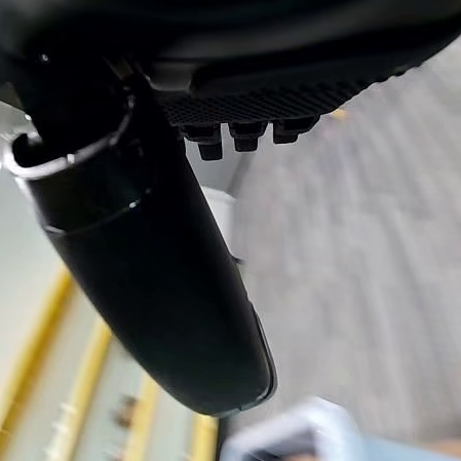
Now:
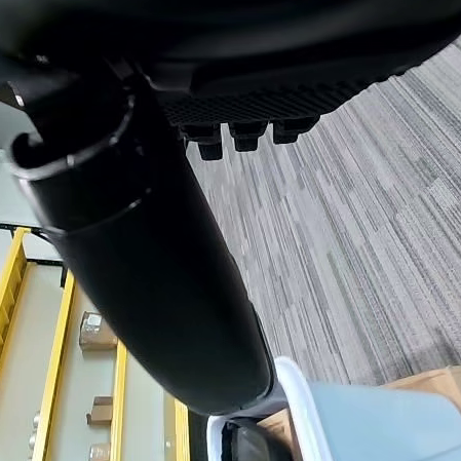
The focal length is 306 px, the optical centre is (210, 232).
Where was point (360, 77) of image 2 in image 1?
on the gripper
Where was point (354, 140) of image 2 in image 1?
[434, 165]
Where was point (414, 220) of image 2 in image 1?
out of view
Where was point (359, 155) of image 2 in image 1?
[439, 182]
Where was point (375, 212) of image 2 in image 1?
[454, 247]
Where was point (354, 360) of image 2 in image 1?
[413, 412]
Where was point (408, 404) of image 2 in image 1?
out of view
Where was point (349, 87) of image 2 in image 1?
on the gripper
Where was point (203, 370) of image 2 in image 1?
on the gripper
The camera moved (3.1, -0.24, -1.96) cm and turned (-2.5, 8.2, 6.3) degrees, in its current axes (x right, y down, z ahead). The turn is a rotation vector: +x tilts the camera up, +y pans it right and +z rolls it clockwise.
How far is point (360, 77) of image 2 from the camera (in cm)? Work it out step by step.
In image 1: it moves with the camera, so can't triangulate
Depth ≈ 6.1 cm
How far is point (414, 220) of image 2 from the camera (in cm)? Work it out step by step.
In image 1: out of view, so can't triangulate
Depth ≈ 76.2 cm
